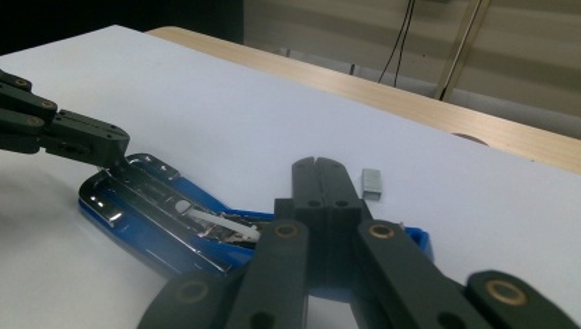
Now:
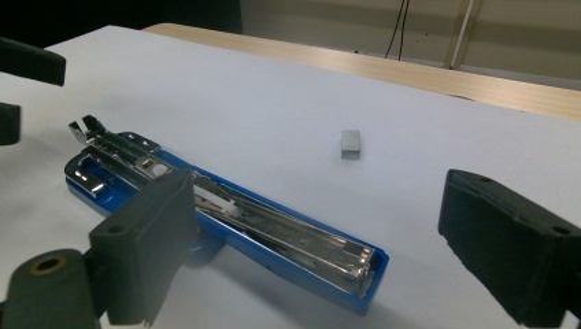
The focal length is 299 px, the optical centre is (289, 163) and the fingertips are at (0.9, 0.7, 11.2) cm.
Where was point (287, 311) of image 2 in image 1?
out of view
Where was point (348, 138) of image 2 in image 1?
[369, 177]
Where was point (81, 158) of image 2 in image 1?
[96, 180]
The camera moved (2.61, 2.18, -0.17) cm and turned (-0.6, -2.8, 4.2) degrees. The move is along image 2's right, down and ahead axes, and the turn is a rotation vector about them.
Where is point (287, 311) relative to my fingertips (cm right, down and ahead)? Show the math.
In image 1: out of view, so can't triangulate
Estimated depth ≈ 13.5 cm
Right of the camera = (x - centre x) * depth / focal length = (287 - 289) * 13.5 / 299 = -0.1 cm
Down from the camera = (y - centre y) * depth / focal length = (311 - 163) * 13.5 / 299 = 6.7 cm
Offset = (right, down, depth) - fingertips = (-0.1, 6.7, 13.5) - (0.9, 0.7, 11.2) = (-1.0, 6.0, 2.3) cm
Would the fingertips close on that exact spot? no
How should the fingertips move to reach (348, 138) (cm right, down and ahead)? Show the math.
In image 1: (369, 177)
Lens distortion: small
With the camera's turn undone = (369, 177) rotated by (0.6, 2.8, -4.2) degrees = (386, 168)
Parallax in x = 386 - 348 = 38 px
Pixels from centre = 386 - 289 = 97 px
Depth = (focal length * move right - pixels from centre * move ahead) / parallax = (299 * 2.61 - 97 * (-0.17)) / 38 = (780.39 - (-16.49)) / 38 = 796.88 / 38 = 21.0 cm
Right of the camera = (x - centre x) * depth / focal length = (348 - 289) * 21.0 / 299 = 4.1 cm
Down from the camera = (y - centre y) * depth / focal length = (138 - 163) * 21.0 / 299 = -1.8 cm
Offset = (right, down, depth) - fingertips = (4.1, -1.8, 21.0) - (0.9, 0.7, 11.2) = (3.2, -2.5, 9.8) cm
Would the fingertips close on that exact spot? no
